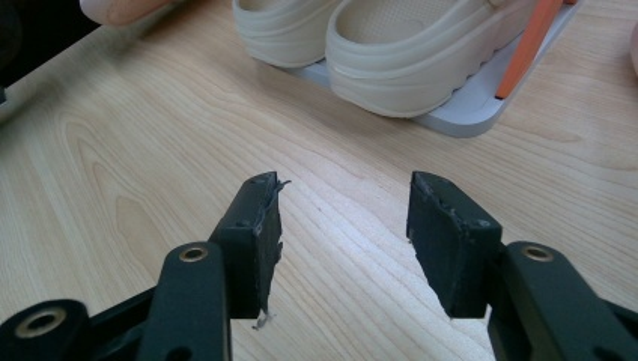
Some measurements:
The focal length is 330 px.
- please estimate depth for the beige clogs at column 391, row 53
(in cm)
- ~17.9 cm
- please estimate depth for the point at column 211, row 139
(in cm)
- ~27.0 cm
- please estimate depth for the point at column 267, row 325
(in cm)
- ~17.7 cm
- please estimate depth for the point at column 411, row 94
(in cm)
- ~19.5 cm
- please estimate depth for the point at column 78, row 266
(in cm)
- ~23.2 cm
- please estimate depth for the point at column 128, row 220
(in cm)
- ~24.4 cm
